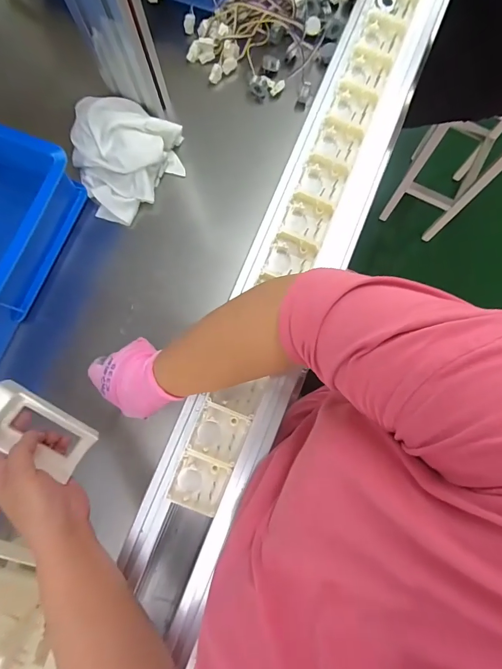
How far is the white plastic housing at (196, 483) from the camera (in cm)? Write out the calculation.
Endpoints: (209, 457), (188, 509)
Real span: about 5.6 cm
Span in the image = sqrt((209 - 188)^2 + (509 - 457)^2) = 56 px
Focal length: about 380 px
Depth = focal length * real span / span in the image = 380 * 5.6 / 56 = 38.0 cm
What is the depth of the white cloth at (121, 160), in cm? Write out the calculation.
Endpoints: (124, 98), (125, 226)
Real span: about 18.7 cm
Span in the image = sqrt((125 - 124)^2 + (226 - 98)^2) = 128 px
Depth = focal length * real span / span in the image = 380 * 18.7 / 128 = 55.5 cm
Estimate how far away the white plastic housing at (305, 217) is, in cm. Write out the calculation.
Endpoints: (289, 202), (330, 220)
Real span: about 5.0 cm
Span in the image = sqrt((330 - 289)^2 + (220 - 202)^2) = 45 px
Depth = focal length * real span / span in the image = 380 * 5.0 / 45 = 42.2 cm
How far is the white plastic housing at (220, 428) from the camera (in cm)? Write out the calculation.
Endpoints: (227, 408), (207, 455)
Real span: about 5.2 cm
Span in the image = sqrt((227 - 207)^2 + (455 - 408)^2) = 51 px
Depth = focal length * real span / span in the image = 380 * 5.2 / 51 = 38.7 cm
